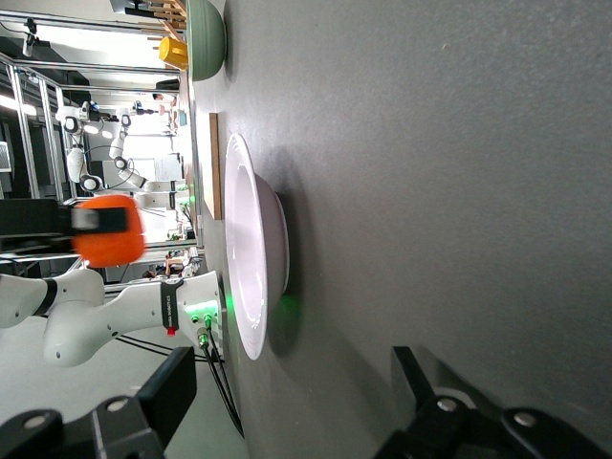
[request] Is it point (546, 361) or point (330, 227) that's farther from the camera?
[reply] Point (330, 227)
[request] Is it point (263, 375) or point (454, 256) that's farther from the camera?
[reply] Point (263, 375)
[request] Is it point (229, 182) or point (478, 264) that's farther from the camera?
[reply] Point (229, 182)
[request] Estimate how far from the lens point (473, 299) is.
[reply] 0.125 meters
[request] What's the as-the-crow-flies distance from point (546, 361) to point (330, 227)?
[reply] 0.151 meters
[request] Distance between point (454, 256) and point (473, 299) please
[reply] 0.016 meters
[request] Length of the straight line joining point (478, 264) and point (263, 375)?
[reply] 0.416 meters
